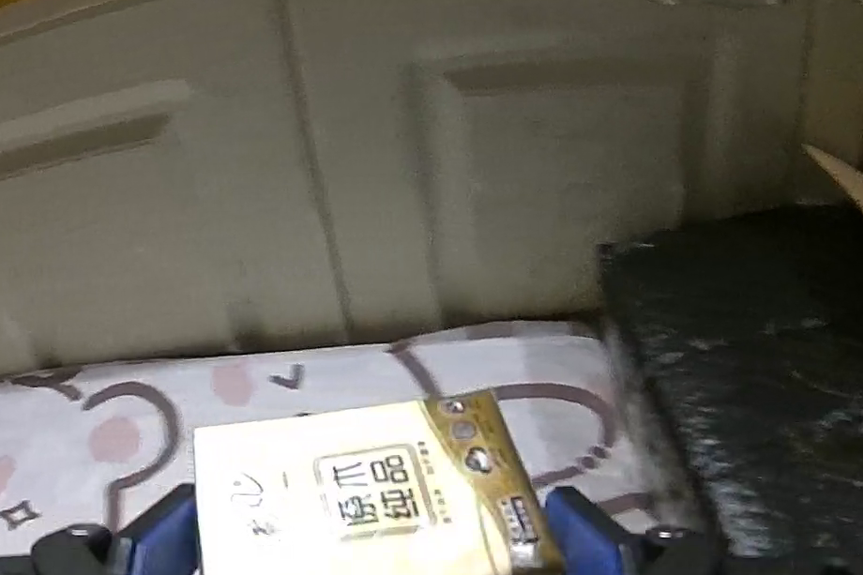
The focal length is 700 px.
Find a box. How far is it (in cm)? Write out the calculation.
Pixel: (370, 527)
Edges: (201, 549), (539, 507)
Size in pixels = √((539 − 201)² + (549 − 507)²) = 341 px
True size ≈ 6.0 cm
Depth = focal length × true size ÷ size in pixels = 700 × 6.0 ÷ 341 = 12.3 cm
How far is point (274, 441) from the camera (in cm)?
12.9
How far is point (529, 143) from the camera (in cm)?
43.6
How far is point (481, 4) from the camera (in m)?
0.374
